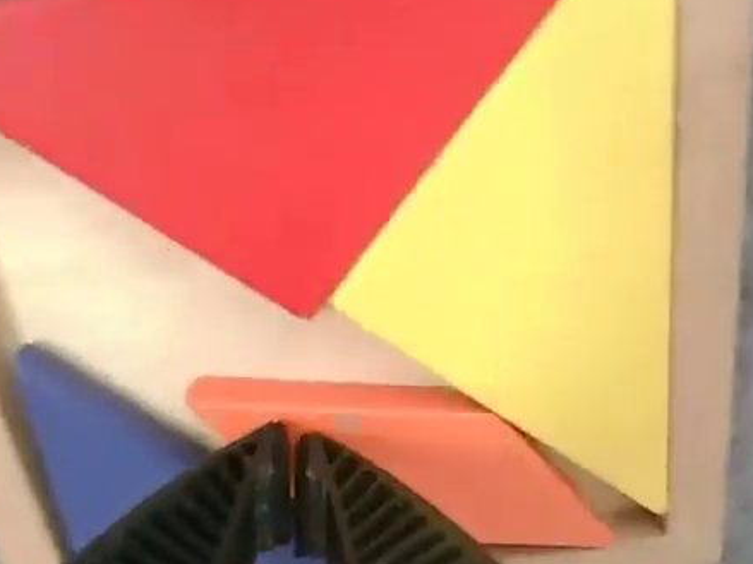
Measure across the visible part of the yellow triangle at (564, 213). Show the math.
True span ≈ 3.9 cm
Endpoints: (397, 210), (671, 216)
Span in pixels = √((671 − 397)² + (216 − 210)²) = 274 px
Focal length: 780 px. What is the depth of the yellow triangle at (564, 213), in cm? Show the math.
Depth = focal length × true span ÷ span in pixels = 780 × 3.9 ÷ 274 = 11.1 cm
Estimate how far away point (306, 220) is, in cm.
10.9
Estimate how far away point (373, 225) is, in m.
0.109
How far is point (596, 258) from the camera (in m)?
0.113
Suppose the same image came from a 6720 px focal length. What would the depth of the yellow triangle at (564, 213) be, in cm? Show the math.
Depth = focal length × true span ÷ span in pixels = 6720 × 3.9 ÷ 274 = 95.6 cm
